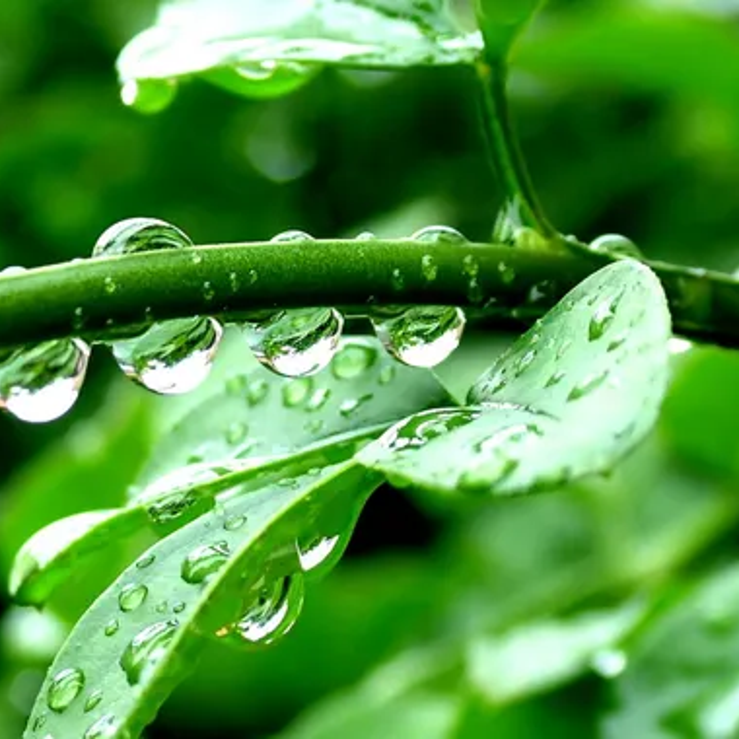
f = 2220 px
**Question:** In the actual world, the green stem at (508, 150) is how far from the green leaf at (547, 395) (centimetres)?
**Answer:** Roughly 1.6 cm

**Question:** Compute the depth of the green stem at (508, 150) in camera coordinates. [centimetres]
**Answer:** Roughly 9.4 cm

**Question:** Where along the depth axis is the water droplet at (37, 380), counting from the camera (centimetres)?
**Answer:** Roughly 8.5 cm

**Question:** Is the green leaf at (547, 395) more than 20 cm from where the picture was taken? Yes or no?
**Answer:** No

